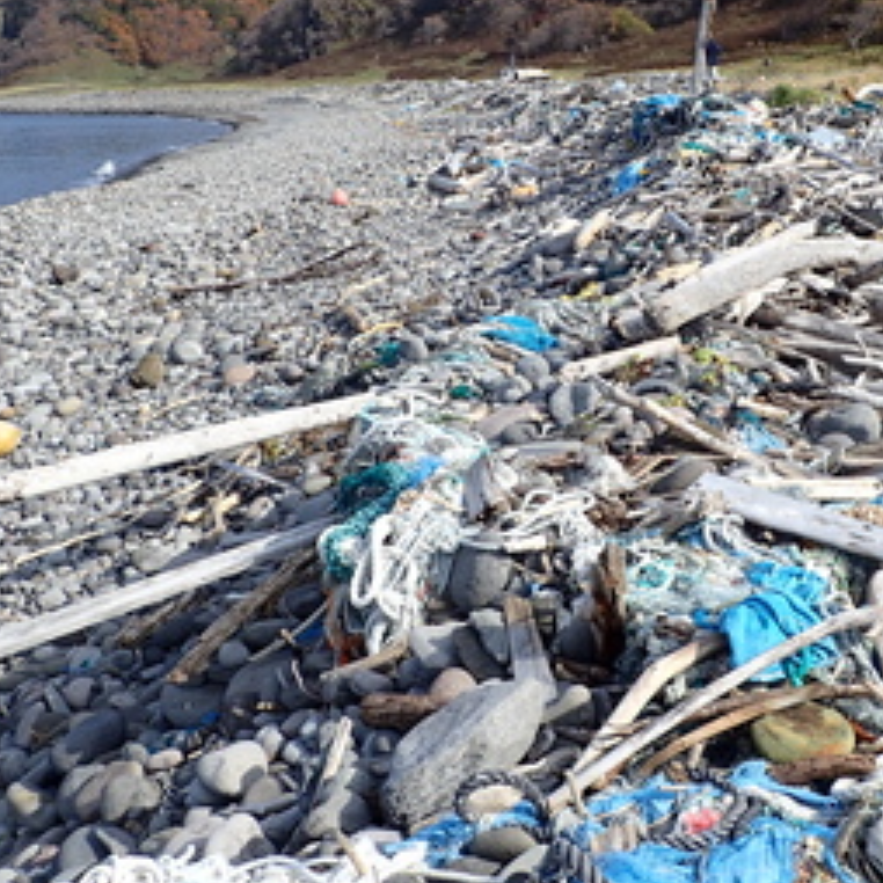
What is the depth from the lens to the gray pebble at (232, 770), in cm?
310.0
